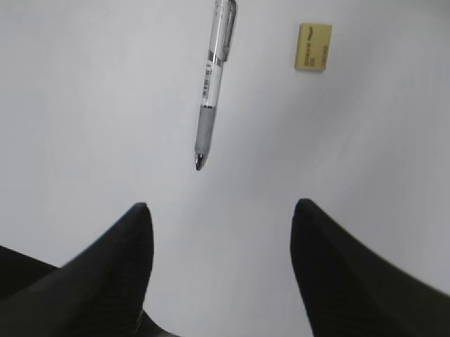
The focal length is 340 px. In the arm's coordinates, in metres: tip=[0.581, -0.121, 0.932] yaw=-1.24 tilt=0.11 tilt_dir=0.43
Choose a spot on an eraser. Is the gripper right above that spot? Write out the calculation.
Eraser: at (314, 36)
Going straight down, the gripper lands at: (221, 126)
Error right in the image ≈ 0.065 m
Error up in the image ≈ 0.066 m
Image right, in the arm's axes = (cos(yaw), sin(yaw)) = (cos(-1.24), sin(-1.24)) = (0.325, -0.946)
Image up, in the arm's axes = (-sin(yaw), cos(yaw)) = (0.946, 0.325)
Move = error right × image right + error up × image up = 0.065 × (0.325, -0.946) + 0.066 × (0.946, 0.325) = (0.084, -0.040) m
New position = tip + move = (0.581, -0.121) + (0.084, -0.040) = (0.665, -0.161) m
Length of the move = √(0.084² + (-0.040)²) = 0.093 m
Lined up (within 0.02 m)? 0.093 ≥ 0.02, so no
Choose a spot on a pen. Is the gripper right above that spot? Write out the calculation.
Pen: at (221, 14)
Going straight down, the gripper lands at: (221, 126)
Error right in the image ≈ 0.000 m
Error up in the image ≈ 0.080 m
Image right, in the arm's axes = (cos(yaw), sin(yaw)) = (cos(-1.24), sin(-1.24)) = (0.325, -0.946)
Image up, in the arm's axes = (-sin(yaw), cos(yaw)) = (0.946, 0.325)
Move = error right × image right + error up × image up = 0.000 × (0.325, -0.946) + 0.080 × (0.946, 0.325) = (0.076, 0.026) m
New position = tip + move = (0.581, -0.121) + (0.076, 0.026) = (0.657, -0.095) m
Length of the move = √(0.076² + 0.026²) = 0.080 m
Lined up (within 0.02 m)? 0.080 ≥ 0.02, so no
